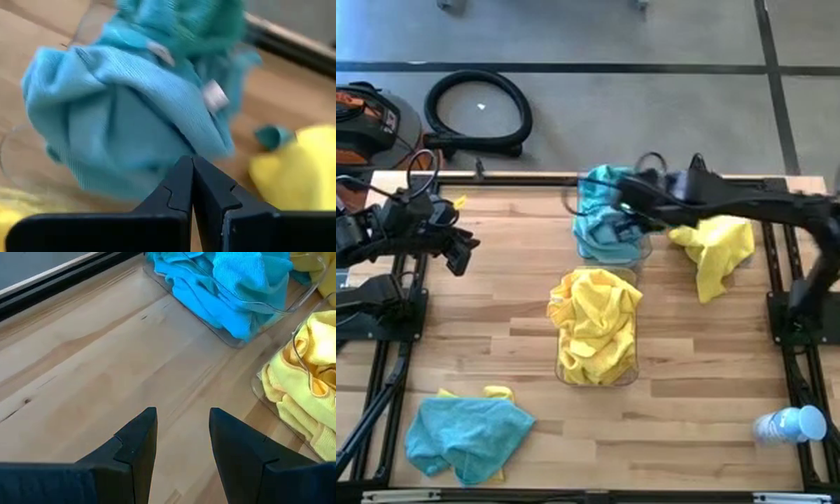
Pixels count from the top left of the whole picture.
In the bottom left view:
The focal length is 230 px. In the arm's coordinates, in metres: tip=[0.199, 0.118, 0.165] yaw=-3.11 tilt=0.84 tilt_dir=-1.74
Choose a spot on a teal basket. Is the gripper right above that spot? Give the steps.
Teal basket: at (234, 294)
Spot straight below the gripper: (142, 463)
Error right in the picture ≈ 0.099 m
Error up in the picture ≈ 0.201 m
Picture right, in the arm's axes = (cos(yaw), sin(yaw)) = (cos(-3.11), sin(-3.11)) = (-1.000, -0.032)
Picture up, in the arm's axes = (-sin(yaw), cos(yaw)) = (0.032, -1.000)
Move = error right × picture right + error up × picture up = 0.099 × (-1.000, -0.032) + 0.201 × (0.032, -1.000) = (-0.093, -0.204) m
New position = tip + move = (0.199, 0.118) + (-0.093, -0.204) = (0.106, -0.086) m
Length of the move = √((-0.093)² + (-0.204)²) = 0.224 m
Lined up (within 0.02 m)? 0.224 ≥ 0.02, so no
